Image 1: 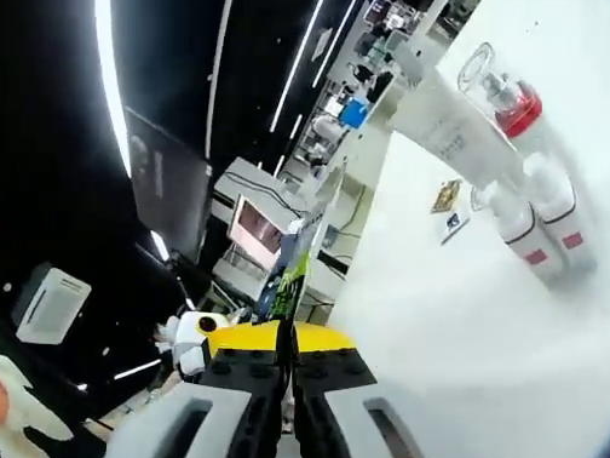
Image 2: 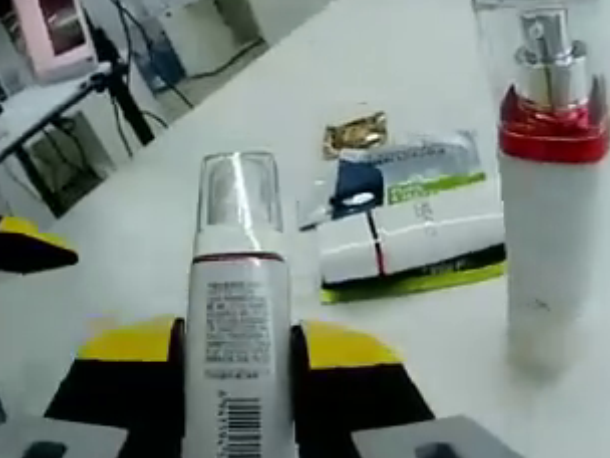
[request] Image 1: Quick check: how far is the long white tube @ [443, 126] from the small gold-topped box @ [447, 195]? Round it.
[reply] 11 inches.
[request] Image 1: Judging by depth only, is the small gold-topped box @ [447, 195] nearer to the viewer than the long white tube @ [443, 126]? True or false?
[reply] False.
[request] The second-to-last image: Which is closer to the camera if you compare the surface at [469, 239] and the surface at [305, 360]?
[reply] The surface at [305, 360].
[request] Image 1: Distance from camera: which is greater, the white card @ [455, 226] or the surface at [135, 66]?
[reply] The surface at [135, 66].
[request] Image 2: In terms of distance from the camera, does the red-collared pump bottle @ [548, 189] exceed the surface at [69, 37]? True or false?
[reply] False.
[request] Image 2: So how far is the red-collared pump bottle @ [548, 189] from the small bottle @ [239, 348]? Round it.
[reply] 4 inches.
